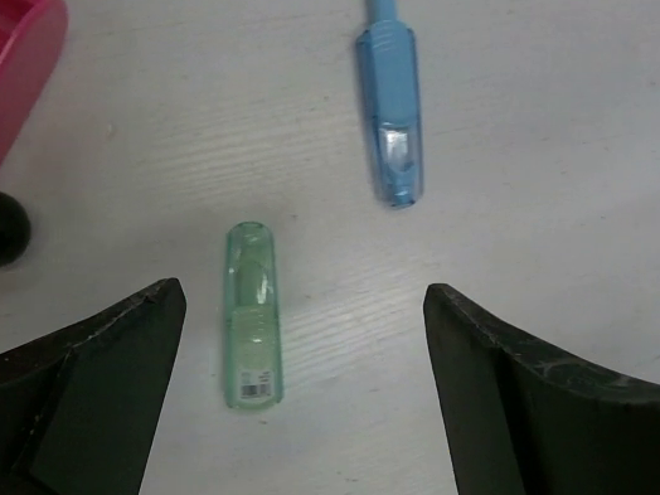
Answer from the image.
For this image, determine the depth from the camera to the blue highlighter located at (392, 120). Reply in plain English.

The blue highlighter located at (392, 120) sits about 23.0 centimetres away.

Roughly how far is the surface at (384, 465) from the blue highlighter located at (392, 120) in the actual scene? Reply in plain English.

Around 17.3 centimetres, point to point.

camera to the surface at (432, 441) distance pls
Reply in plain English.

26.1 centimetres or so.

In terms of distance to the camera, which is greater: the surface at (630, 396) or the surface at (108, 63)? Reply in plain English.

Farther: the surface at (108, 63)

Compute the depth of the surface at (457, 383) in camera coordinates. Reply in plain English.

About 11.5 centimetres.

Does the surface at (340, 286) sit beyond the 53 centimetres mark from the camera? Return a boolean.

false

